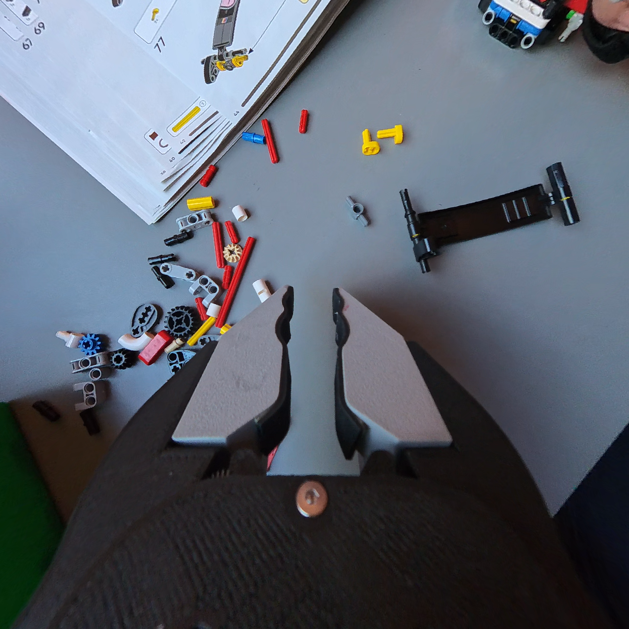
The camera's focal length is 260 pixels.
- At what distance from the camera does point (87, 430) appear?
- The z-distance from the camera to point (87, 430) is 0.163 meters.
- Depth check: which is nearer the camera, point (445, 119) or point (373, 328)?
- Of point (445, 119) and point (373, 328), the one in front from the camera's view is point (373, 328).
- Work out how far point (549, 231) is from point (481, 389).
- The actual distance between point (549, 231) and point (481, 389) is close to 0.117 meters.
